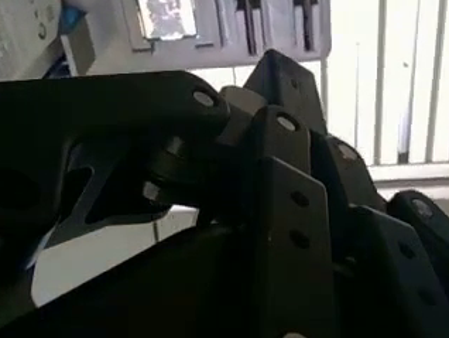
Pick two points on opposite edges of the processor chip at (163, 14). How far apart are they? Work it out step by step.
Physical size ≈ 3.4 cm
Edge pixels: (141, 17), (194, 10)
Apparent size = √((194 − 141)² + (17 − 10)²) = 53 px
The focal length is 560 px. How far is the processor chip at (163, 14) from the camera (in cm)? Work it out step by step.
Distance from the camera = focal length × physical size ÷ apparent size = 560 × 3.4 ÷ 53 = 35.9 cm
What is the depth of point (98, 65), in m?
0.38
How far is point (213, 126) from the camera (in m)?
0.11
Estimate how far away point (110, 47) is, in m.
0.38
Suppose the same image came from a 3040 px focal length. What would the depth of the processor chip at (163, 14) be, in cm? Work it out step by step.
Distance from the camera = focal length × physical size ÷ apparent size = 3040 × 3.4 ÷ 53 = 195.0 cm
